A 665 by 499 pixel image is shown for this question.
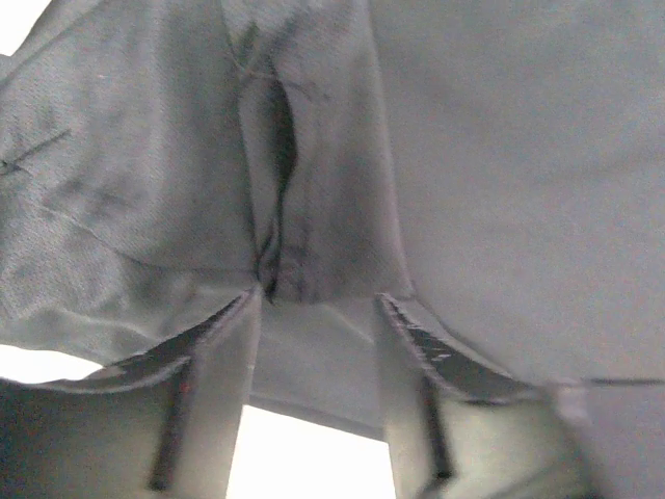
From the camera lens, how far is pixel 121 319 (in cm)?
17.1

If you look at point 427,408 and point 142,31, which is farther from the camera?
point 142,31

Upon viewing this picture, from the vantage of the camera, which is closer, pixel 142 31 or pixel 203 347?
pixel 203 347

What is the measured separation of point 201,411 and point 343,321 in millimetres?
122

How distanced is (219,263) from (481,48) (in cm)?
12.9

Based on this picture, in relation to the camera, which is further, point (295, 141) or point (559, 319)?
point (559, 319)

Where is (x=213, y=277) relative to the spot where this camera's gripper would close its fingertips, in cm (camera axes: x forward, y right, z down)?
(2.1, -4.3, -0.7)

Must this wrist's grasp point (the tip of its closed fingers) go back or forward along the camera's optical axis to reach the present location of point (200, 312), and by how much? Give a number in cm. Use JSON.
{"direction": "forward", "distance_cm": 3.0}

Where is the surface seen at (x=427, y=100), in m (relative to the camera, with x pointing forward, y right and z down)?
(0.152, 0.036, -0.057)

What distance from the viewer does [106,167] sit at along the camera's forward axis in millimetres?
138

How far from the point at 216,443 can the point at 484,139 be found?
0.15m

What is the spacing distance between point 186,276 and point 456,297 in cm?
13.4

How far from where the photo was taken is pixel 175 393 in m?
0.07

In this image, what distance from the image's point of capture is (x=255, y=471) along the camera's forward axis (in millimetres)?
253

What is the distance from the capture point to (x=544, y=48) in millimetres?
152

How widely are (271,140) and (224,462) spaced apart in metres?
0.10

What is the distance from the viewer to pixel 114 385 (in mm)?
64

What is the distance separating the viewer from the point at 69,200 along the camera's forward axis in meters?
0.14

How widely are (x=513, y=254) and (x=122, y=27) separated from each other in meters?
0.19

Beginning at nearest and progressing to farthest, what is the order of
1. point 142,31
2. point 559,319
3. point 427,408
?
1. point 427,408
2. point 142,31
3. point 559,319

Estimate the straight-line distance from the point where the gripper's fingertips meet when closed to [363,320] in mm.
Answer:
62

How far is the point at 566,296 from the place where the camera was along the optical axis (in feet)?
0.77

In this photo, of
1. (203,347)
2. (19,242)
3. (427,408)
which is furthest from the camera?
(19,242)

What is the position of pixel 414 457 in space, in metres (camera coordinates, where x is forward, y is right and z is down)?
(0.072, 0.015, 0.037)

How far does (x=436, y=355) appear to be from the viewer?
0.291 ft

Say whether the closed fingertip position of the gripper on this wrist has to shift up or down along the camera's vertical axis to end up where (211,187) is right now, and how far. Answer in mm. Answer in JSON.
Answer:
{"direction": "up", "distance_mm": 42}

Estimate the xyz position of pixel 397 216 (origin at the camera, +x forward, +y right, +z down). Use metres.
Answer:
(0.176, 0.029, -0.015)
